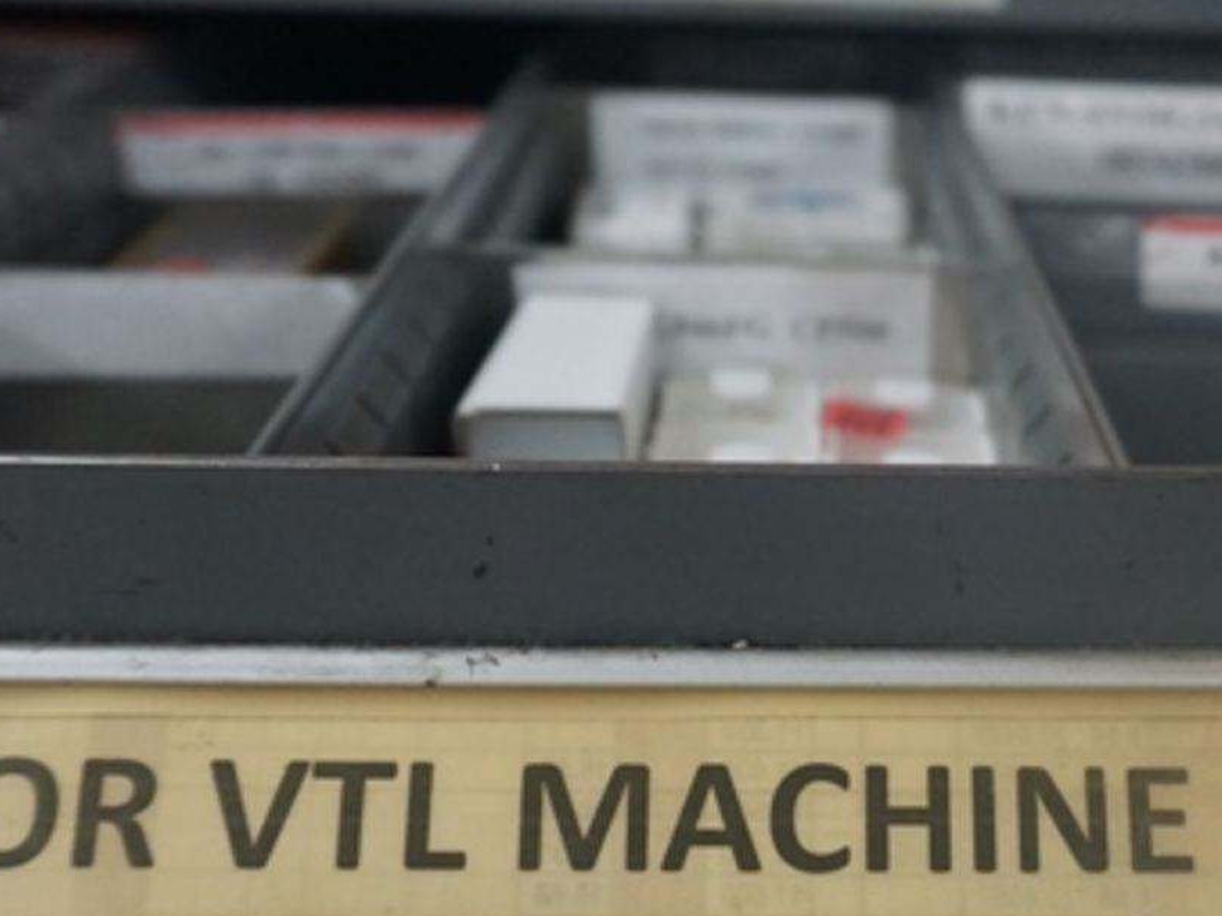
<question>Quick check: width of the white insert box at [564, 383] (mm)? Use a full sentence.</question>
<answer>A grasp on the white insert box at [564, 383] requires a jaw opening of about 23 mm.</answer>
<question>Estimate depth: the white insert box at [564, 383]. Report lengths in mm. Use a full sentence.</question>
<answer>In this image, the depth of the white insert box at [564, 383] is roughly 251 mm.</answer>
